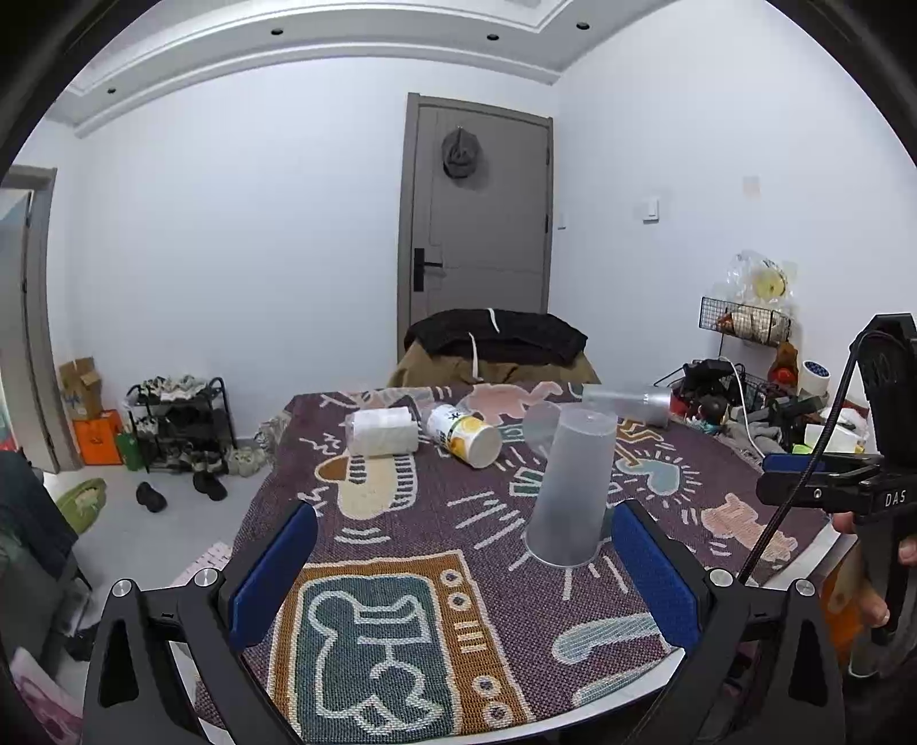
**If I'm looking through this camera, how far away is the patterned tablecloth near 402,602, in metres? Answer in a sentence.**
The depth of the patterned tablecloth near 402,602 is 0.269 metres.

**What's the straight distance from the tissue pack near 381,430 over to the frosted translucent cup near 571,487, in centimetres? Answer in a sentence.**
The vector from the tissue pack near 381,430 to the frosted translucent cup near 571,487 has a length of 28.9 centimetres.

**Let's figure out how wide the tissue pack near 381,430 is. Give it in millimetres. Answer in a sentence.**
The tissue pack near 381,430 measures 72 millimetres across.

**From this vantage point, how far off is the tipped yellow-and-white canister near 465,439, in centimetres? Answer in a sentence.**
Seen from the camera, the tipped yellow-and-white canister near 465,439 lies at a depth of 47.9 centimetres.

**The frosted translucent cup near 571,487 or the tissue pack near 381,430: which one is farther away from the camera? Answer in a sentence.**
Comparing the frosted translucent cup near 571,487 with the tissue pack near 381,430, the object at greater depth is the tissue pack.

